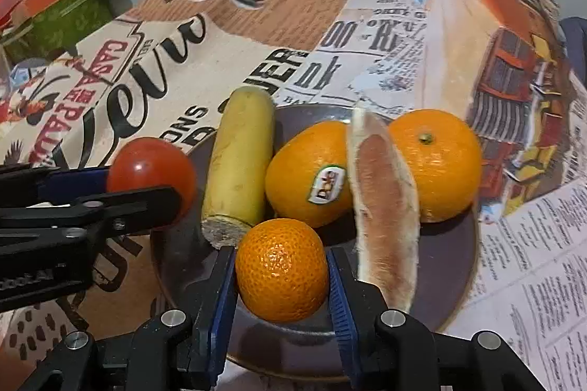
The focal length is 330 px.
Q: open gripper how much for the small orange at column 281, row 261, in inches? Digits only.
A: 1.2
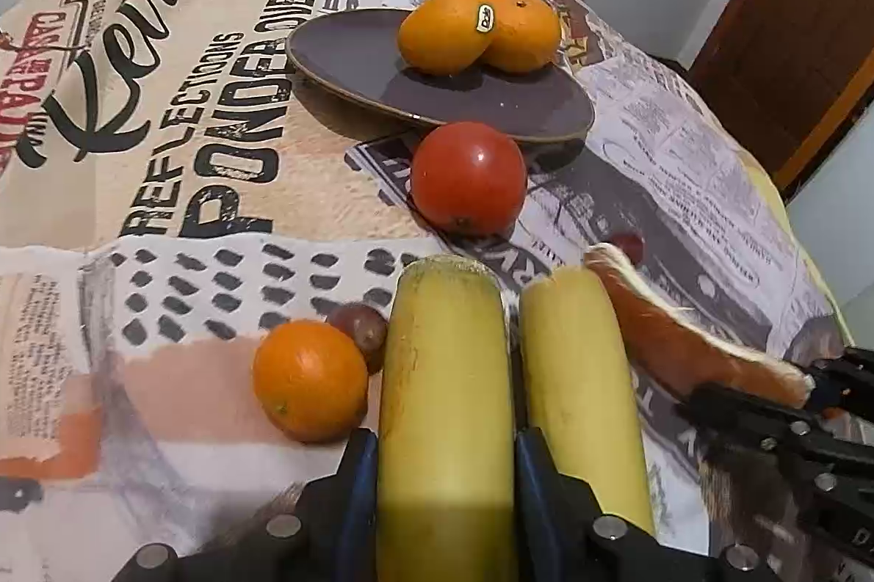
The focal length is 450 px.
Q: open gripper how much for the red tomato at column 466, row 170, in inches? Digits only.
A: 1.8
